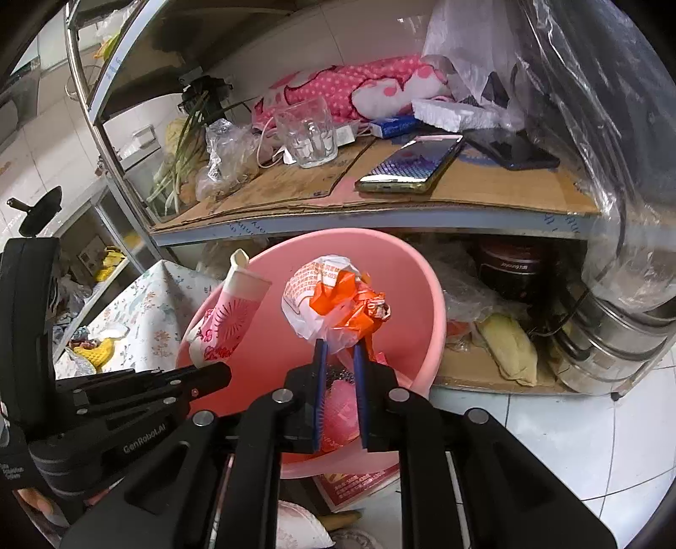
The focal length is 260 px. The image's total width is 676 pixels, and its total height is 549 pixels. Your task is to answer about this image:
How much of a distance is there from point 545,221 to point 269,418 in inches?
9.51

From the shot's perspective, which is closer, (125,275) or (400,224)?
(400,224)

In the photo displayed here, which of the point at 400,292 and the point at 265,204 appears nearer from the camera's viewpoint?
the point at 400,292

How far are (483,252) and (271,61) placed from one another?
0.67 m

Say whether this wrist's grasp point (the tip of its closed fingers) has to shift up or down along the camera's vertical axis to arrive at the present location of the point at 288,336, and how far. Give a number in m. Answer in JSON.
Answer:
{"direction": "down", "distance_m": 0.033}

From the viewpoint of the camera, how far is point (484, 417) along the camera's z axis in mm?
62

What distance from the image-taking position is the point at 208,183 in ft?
1.20

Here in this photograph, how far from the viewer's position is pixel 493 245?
1.470ft

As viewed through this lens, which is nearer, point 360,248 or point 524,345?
point 360,248

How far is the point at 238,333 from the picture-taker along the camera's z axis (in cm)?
16.3

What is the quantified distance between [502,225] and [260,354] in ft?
0.92

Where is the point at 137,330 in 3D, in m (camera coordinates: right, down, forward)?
(-0.272, 0.070, 0.269)

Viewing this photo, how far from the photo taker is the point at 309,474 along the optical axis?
0.327 feet

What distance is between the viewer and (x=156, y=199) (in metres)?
0.45

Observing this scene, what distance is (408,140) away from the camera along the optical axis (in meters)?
0.34

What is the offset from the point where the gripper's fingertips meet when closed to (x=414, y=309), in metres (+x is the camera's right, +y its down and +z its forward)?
(0.059, -0.011, 0.073)

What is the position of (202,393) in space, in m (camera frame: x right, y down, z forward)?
(-0.086, 0.073, 0.136)

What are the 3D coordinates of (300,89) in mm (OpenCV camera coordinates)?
(-80, -393, 432)

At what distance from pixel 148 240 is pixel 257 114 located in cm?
43.6

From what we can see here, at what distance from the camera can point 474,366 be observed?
44.9cm

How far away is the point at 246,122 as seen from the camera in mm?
562

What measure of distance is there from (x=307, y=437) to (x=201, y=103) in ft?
1.91

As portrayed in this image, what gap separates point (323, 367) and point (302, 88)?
0.55 meters

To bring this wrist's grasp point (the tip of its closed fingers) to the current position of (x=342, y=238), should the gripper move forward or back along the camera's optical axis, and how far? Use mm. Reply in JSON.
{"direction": "forward", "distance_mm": 117}

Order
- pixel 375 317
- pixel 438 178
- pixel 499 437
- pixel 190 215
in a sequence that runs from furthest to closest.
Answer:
1. pixel 190 215
2. pixel 438 178
3. pixel 375 317
4. pixel 499 437

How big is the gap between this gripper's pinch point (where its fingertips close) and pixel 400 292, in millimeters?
106

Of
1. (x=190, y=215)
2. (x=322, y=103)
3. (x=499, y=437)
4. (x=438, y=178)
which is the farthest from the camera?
(x=190, y=215)
